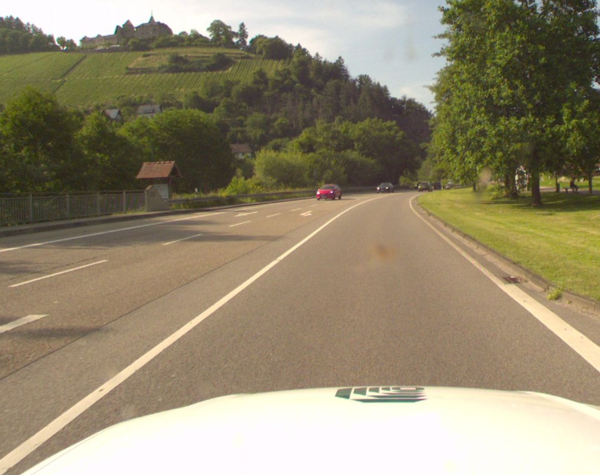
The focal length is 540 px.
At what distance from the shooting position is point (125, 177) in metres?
63.7

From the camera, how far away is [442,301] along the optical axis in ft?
22.8

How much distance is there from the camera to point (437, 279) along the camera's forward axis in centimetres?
855

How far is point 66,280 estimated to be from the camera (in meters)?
9.70

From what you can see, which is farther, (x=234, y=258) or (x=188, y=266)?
(x=234, y=258)

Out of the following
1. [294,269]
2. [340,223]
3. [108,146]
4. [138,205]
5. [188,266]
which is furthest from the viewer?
[108,146]

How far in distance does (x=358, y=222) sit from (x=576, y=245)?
11.3 metres

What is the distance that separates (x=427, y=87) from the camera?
37.6 m

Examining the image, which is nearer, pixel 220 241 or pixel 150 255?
pixel 150 255

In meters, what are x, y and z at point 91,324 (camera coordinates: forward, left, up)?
(6.54, 2.26, -0.92)

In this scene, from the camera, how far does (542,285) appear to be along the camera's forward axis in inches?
285

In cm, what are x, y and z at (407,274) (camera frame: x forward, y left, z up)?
(905, -185, -59)

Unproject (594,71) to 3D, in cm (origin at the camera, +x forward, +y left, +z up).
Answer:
(2673, -1588, 878)

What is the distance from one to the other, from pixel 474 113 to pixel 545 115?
333 cm

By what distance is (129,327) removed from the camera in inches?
252

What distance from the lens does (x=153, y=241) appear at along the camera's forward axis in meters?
16.3

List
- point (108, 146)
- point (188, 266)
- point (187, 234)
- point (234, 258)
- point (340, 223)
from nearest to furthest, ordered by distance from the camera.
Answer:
point (188, 266) < point (234, 258) < point (187, 234) < point (340, 223) < point (108, 146)

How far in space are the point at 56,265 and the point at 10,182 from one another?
29844mm

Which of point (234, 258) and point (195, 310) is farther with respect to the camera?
point (234, 258)

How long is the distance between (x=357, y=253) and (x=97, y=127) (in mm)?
56924

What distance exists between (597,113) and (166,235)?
60.7 ft

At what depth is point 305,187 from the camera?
67242 millimetres

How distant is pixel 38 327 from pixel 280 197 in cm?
4761
